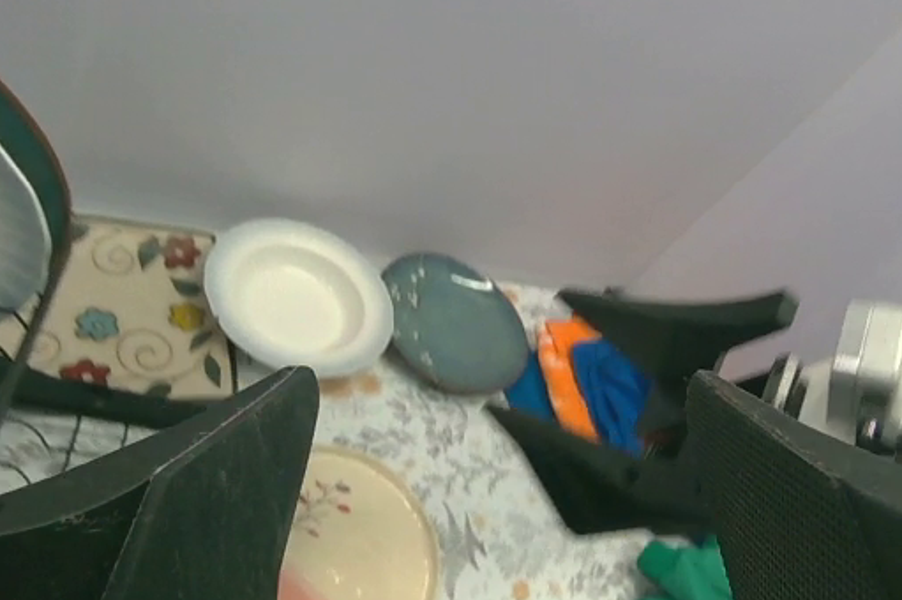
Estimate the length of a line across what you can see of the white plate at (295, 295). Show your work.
Physical size ~ 20.0 cm
Edge pixels: (206, 276), (390, 317)
Size in pixels = sqrt((390 - 206)**2 + (317 - 276)**2) = 189 px
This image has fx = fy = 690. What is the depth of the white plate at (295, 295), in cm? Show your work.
Depth = focal length * physical size / size in pixels = 690 * 20.0 / 189 = 73.0 cm
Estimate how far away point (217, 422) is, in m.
0.11
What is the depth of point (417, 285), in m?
0.89
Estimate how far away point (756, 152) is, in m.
0.97
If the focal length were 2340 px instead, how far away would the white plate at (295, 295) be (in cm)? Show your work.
Depth = focal length * physical size / size in pixels = 2340 * 20.0 / 189 = 247.6 cm
